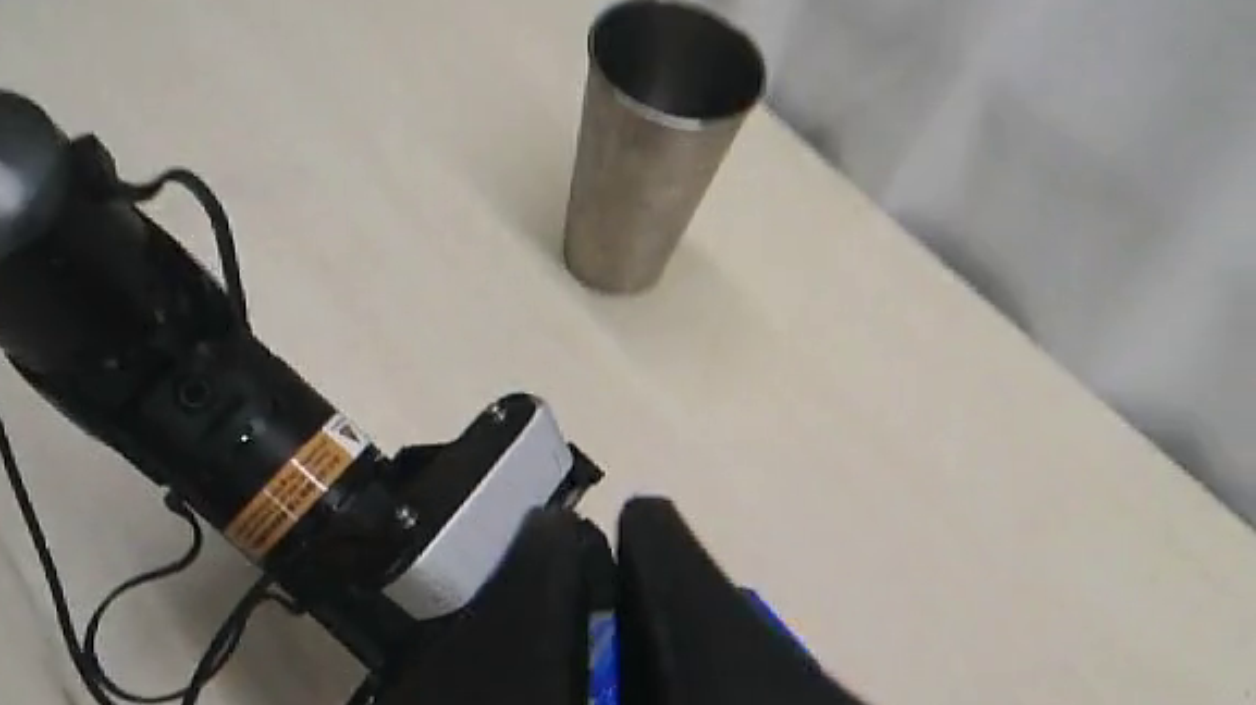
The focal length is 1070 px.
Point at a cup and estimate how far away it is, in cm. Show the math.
Pixel: (678, 75)
Edges: (647, 288), (684, 1)
Size in the image = √((684 − 647)² + (288 − 1)²) = 289 px
Real size ≈ 16.3 cm
Depth = focal length × real size / size in the image = 1070 × 16.3 / 289 = 60.3 cm
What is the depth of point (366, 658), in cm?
35.9
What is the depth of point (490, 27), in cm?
77.1
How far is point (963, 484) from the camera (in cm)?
60.5
